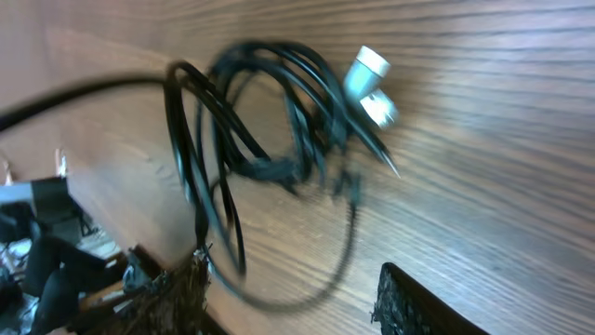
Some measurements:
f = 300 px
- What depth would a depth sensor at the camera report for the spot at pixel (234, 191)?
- Approx. 36.0 centimeters
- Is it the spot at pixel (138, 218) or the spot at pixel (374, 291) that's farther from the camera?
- The spot at pixel (138, 218)
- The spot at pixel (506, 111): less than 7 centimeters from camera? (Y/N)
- N
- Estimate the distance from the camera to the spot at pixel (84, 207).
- Approx. 76.8 centimeters
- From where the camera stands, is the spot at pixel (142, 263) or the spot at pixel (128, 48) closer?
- The spot at pixel (128, 48)
